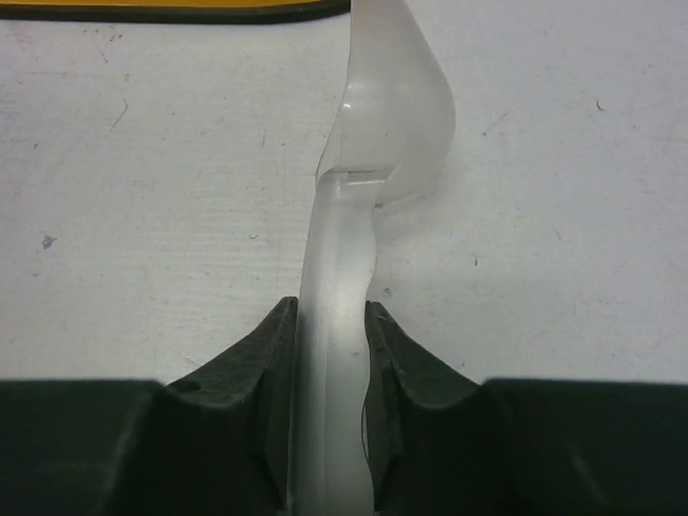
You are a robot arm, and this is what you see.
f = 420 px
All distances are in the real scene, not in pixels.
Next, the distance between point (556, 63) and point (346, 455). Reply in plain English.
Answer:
Measured point to point, point (556, 63) and point (346, 455) are 22.2 centimetres apart.
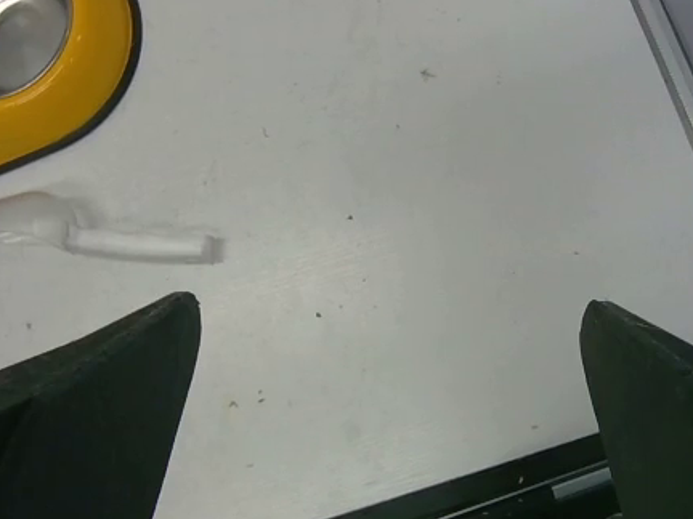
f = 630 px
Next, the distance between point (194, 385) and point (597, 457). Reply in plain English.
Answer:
Measured point to point, point (194, 385) and point (597, 457) are 32.3 centimetres apart.
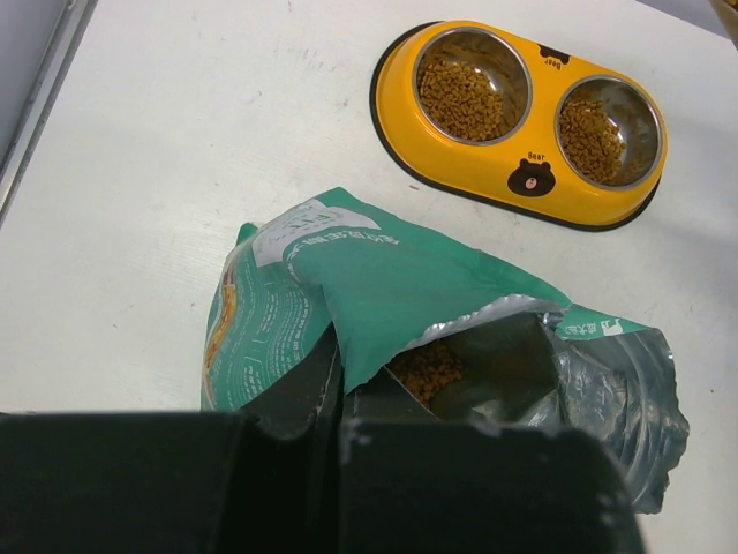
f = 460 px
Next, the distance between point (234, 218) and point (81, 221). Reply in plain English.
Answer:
Measured point to point, point (234, 218) and point (81, 221) are 15.4 centimetres apart.
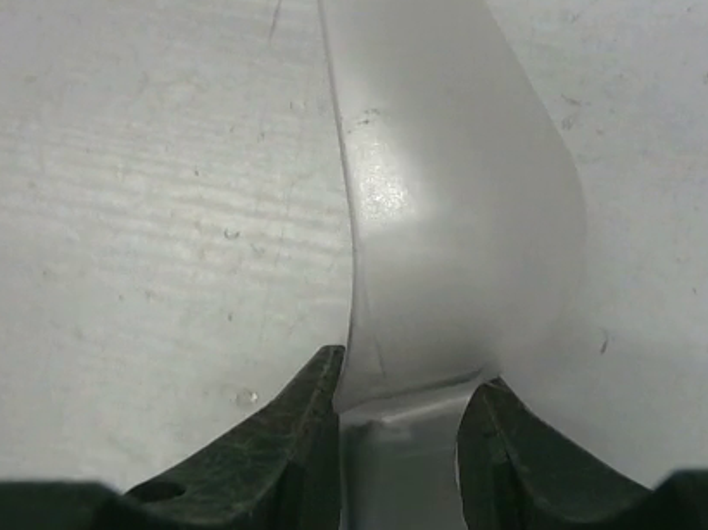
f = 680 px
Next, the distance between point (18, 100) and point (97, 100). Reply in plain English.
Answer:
Measured point to point, point (18, 100) and point (97, 100) are 1.8 centimetres apart.
